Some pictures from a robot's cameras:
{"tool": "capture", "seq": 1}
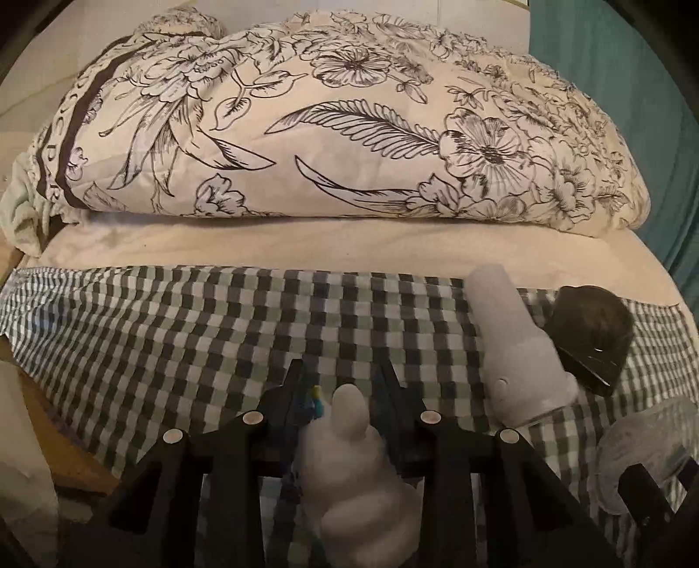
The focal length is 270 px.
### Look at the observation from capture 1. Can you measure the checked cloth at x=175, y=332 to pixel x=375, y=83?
244 mm

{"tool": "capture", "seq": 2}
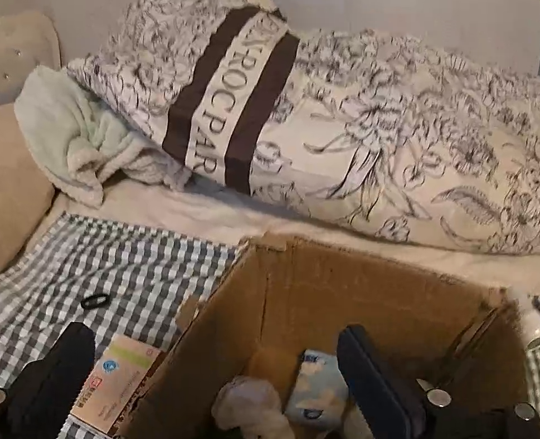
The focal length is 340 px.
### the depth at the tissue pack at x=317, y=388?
285 mm

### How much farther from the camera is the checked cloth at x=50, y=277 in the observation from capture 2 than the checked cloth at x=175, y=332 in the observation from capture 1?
233 mm

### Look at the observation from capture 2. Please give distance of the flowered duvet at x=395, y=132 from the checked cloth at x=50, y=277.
521 mm

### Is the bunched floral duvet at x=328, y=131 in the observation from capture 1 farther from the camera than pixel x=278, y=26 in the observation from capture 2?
no

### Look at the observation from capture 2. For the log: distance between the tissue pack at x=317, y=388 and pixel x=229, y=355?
92 mm

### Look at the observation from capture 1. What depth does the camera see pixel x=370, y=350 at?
149 mm

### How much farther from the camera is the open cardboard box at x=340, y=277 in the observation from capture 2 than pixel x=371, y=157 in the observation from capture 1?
82 mm

